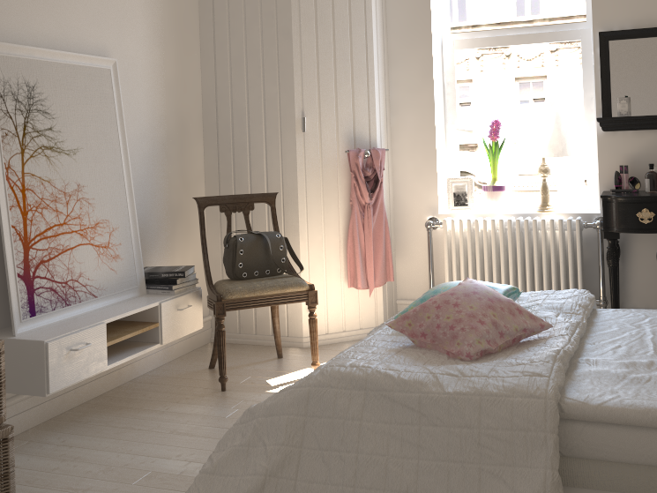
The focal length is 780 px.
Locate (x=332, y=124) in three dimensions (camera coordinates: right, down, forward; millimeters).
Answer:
(20, -705, 4480)

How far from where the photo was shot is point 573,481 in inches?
78.5

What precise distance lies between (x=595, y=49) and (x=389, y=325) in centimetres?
264

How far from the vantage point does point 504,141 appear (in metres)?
4.85

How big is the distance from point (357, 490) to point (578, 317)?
1.02m

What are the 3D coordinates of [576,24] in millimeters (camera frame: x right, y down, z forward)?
(1519, -1351, 4598)

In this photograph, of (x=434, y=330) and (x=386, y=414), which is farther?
(x=434, y=330)

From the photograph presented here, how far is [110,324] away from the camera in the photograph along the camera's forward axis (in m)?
3.72

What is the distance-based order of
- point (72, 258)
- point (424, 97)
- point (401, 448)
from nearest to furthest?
point (401, 448)
point (72, 258)
point (424, 97)

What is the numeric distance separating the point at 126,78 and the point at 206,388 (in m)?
1.59

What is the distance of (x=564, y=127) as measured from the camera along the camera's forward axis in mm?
4486

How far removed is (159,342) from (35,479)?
3.05ft

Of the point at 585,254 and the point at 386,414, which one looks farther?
the point at 585,254

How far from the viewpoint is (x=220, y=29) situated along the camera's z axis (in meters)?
4.50

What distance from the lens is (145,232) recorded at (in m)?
4.13

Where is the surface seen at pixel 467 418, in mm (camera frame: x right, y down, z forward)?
(349, 425, 2020)

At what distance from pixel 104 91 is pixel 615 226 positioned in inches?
106

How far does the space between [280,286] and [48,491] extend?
4.75 ft

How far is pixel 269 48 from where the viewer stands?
4.39m

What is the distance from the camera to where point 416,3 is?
4684 millimetres

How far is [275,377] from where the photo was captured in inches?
157

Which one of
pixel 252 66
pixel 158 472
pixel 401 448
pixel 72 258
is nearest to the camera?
pixel 401 448

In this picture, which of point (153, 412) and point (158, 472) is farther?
point (153, 412)
